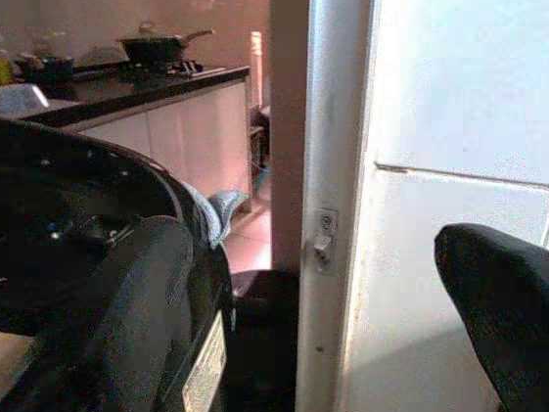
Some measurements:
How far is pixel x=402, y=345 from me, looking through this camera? 38.5 cm.
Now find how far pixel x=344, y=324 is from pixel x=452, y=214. 15.1 cm.
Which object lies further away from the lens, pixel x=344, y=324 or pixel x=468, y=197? Pixel x=344, y=324.
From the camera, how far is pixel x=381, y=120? 29.2 cm.
